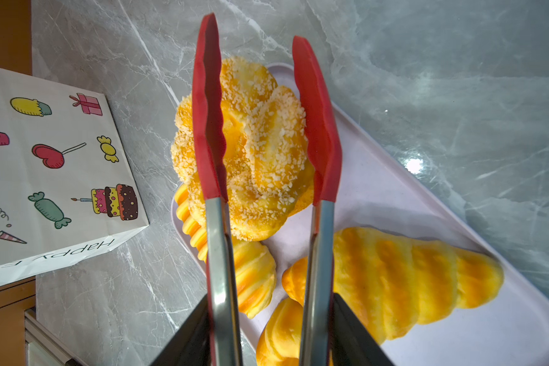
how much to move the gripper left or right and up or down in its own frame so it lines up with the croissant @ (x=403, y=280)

Right by 8.5cm / down by 2.6cm.

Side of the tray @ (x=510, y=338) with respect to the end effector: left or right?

Right.

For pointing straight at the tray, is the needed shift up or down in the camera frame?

Down.

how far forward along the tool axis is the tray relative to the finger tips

About 2.7cm.

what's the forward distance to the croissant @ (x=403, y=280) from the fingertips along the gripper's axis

About 3.5cm.

